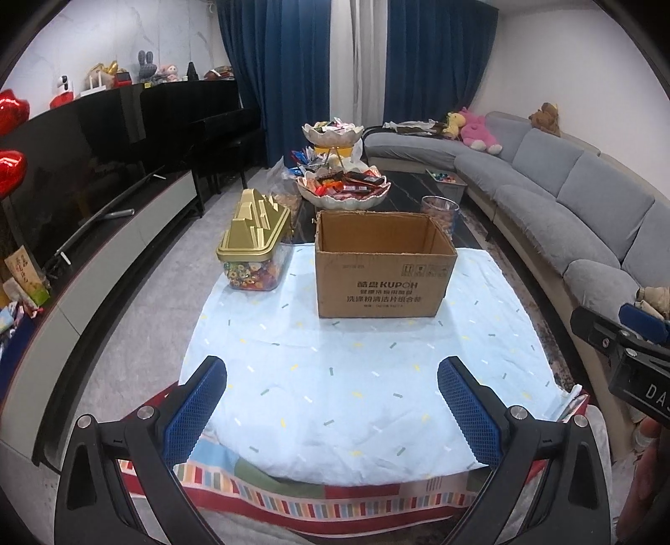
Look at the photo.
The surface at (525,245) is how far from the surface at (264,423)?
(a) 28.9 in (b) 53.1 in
b
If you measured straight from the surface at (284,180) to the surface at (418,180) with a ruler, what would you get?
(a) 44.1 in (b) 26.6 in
b
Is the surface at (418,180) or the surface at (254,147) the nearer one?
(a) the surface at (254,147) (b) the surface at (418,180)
b
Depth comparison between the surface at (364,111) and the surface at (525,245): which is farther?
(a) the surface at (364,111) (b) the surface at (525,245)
a
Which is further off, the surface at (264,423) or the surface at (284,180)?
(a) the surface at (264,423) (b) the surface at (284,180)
b
